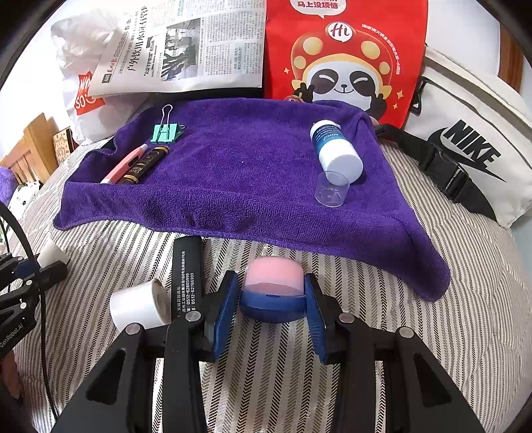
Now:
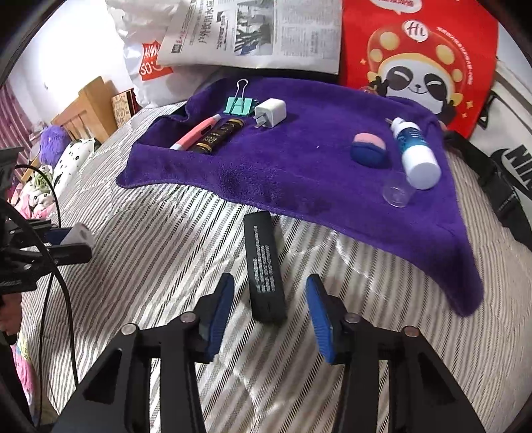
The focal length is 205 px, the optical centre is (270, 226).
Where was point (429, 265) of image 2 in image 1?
[380, 258]
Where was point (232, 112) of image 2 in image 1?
[158, 140]
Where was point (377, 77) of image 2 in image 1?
[302, 84]
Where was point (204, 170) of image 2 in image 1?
[127, 201]
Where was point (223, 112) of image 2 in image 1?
[150, 141]
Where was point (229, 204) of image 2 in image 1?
[156, 234]
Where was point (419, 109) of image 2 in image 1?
[347, 108]
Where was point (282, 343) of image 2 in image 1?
[233, 373]
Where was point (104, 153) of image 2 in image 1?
[44, 195]
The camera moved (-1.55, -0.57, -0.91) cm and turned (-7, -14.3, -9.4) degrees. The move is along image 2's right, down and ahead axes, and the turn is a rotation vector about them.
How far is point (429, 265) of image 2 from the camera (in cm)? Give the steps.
In image 1: (380, 258)
Lens distortion: too large to triangulate
Depth ~ 11.4 cm
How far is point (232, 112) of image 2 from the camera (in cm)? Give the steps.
In image 1: (158, 140)
Lens distortion: too large to triangulate
Depth ~ 24.9 cm
